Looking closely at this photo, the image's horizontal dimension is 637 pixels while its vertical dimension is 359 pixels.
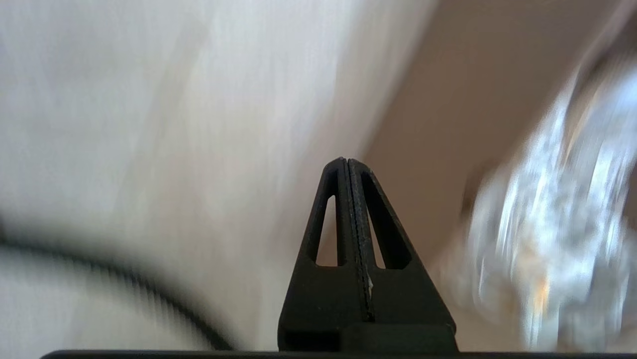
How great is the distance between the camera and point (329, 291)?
7.3 centimetres

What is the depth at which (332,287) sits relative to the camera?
0.07 meters

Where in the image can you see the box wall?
(448, 124)
